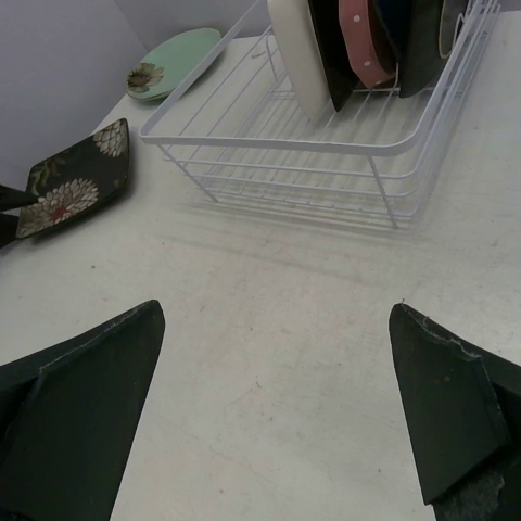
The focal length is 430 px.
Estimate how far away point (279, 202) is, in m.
0.491
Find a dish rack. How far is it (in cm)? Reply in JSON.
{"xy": [347, 152], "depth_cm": 33.3}
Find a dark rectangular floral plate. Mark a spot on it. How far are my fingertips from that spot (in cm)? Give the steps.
Where the fingertips would meet: pixel (275, 314), depth ~ 14.9 cm
Dark rectangular floral plate: pixel (81, 178), depth ~ 67.0 cm
Ahead = object depth - fingertip depth = 67.0 - 14.9 = 52.1 cm
Right of the fingertips ~ -32.9 cm
Down from the fingertips ~ -15.7 cm
Total distance = sqrt(ahead**2 + right**2 + down**2) = sqrt(52.1**2 + (-32.9)**2 + (-15.7)**2) = 63.6 cm
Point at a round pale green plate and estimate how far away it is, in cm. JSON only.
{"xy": [166, 65], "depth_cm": 79.0}
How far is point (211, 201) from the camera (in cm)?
53.7
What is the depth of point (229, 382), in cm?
38.4
